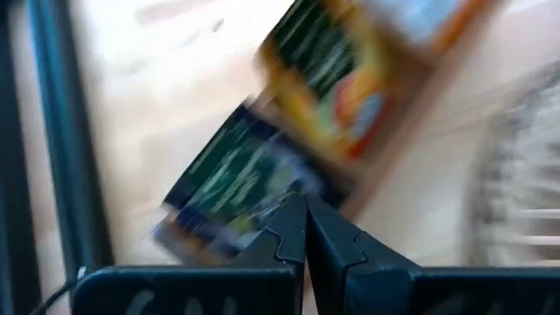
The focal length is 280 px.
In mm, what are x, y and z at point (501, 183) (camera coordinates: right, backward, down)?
(135, -173, 14)

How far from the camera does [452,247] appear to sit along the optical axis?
170 mm

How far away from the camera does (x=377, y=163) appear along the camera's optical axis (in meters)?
0.186

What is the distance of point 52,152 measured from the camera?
0.191 m

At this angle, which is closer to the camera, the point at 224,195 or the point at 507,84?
the point at 224,195

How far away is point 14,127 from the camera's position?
0.210 meters

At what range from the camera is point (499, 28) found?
19.3 centimetres

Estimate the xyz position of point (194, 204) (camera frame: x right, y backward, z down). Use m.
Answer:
(-0.042, -0.136, 0.021)

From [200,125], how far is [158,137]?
0.032m

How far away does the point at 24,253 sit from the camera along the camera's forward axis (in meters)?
0.187

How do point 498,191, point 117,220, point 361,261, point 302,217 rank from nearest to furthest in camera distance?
point 361,261 < point 302,217 < point 498,191 < point 117,220

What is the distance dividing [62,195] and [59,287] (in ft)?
0.204

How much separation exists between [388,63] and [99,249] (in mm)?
210

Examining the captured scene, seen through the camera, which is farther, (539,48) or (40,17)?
(40,17)

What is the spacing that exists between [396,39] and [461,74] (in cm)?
6.9

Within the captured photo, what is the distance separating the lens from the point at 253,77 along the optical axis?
20.6 cm

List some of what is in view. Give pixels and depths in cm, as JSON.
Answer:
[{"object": "dark green sachet", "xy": [233, 189], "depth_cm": 13.8}]

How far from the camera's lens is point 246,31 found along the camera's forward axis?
8.44 inches
